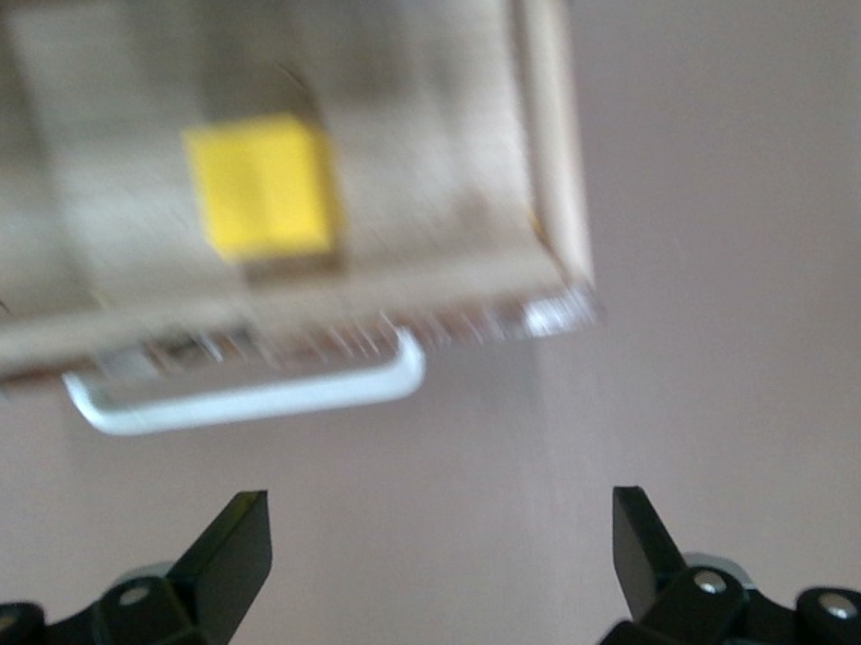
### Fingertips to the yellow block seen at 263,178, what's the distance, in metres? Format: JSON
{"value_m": 0.150}

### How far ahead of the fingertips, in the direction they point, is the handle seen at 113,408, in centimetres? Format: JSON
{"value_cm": 10.5}

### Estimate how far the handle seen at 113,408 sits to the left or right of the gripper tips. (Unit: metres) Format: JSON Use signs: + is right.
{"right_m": -0.159}

